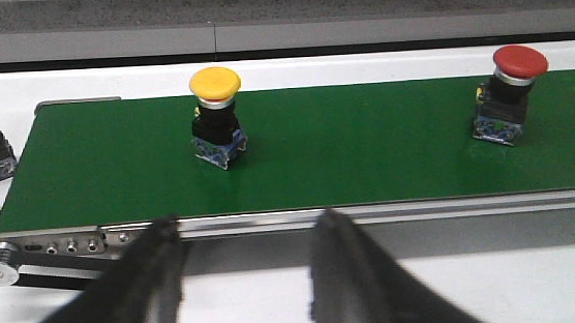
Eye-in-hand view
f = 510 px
Operator: Which side edge of the image, left or right, would the red button at (520,61) reach first if pushed sideways along the shortest route out?
Robot: right
Operator: Counting pixel columns from the left edge, does the red button at (520,61) sit in a higher-numbered column than the yellow button at (215,82)?
Robot: yes
